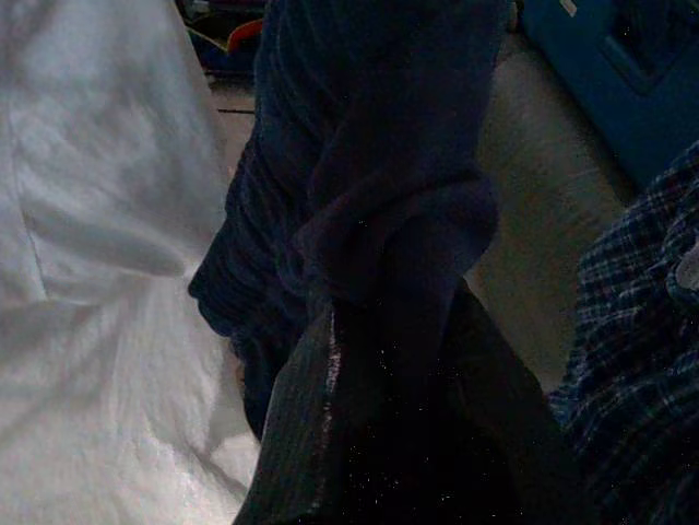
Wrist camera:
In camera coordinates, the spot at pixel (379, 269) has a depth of 6.6 cm.
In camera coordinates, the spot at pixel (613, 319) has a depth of 25.7 cm.
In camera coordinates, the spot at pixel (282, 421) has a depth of 6.2 cm.
